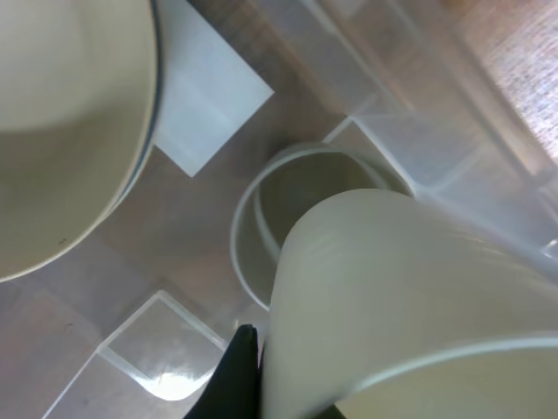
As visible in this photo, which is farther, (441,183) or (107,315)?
(107,315)

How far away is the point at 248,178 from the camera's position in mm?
236

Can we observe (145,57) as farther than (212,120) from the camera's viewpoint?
No

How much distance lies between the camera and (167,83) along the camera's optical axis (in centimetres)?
21.3

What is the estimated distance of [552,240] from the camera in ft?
0.84

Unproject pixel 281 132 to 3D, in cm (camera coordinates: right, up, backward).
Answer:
(0.2, 4.6, -22.7)

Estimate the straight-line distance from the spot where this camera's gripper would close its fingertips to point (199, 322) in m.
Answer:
0.19

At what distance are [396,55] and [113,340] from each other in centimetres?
27.0

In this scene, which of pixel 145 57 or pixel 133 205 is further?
pixel 133 205

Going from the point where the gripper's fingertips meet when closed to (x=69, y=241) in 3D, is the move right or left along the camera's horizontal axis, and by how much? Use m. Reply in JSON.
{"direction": "left", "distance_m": 0.088}

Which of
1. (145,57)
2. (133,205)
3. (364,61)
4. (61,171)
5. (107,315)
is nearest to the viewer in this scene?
(145,57)

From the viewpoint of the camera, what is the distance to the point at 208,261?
254 millimetres

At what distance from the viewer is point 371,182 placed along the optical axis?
9.20 inches

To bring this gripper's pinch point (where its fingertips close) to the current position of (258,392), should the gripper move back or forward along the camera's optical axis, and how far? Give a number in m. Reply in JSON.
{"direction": "back", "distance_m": 0.026}

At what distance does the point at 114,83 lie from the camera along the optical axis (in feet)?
0.60

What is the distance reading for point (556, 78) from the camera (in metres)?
0.22

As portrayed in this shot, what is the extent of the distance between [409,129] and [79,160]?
0.19 m

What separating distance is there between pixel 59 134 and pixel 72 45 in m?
0.05

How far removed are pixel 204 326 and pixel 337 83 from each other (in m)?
0.19

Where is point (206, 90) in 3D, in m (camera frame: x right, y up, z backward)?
(-0.042, 0.068, -0.215)

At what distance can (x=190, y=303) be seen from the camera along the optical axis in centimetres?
26.5

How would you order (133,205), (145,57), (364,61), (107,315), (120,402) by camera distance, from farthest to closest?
(120,402) > (107,315) > (133,205) > (364,61) > (145,57)

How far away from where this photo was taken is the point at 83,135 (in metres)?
0.19

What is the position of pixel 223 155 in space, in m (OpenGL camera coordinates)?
(-0.034, 0.033, -0.230)

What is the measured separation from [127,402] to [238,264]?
6.09 inches

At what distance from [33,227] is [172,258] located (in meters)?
0.09

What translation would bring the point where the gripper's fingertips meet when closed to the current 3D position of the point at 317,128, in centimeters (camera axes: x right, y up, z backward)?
(2.7, 8.2, -13.2)
